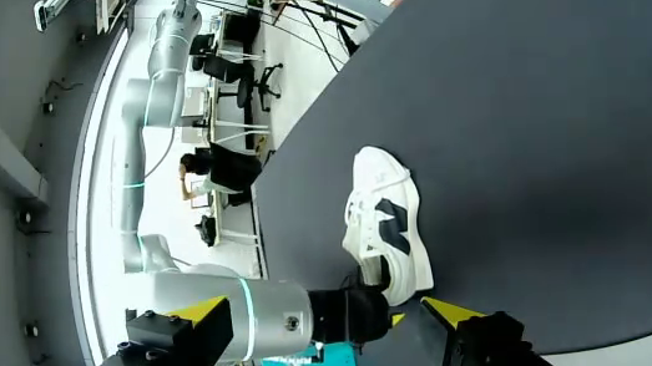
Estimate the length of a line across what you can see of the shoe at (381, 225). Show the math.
Actual span ≈ 28.2 cm
Edges: (368, 146), (395, 305)
Span in pixels = √((395 - 368)² + (305 - 146)²) = 161 px
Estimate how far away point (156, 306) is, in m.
0.208
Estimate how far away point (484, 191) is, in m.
0.331
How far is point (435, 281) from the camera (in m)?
0.408
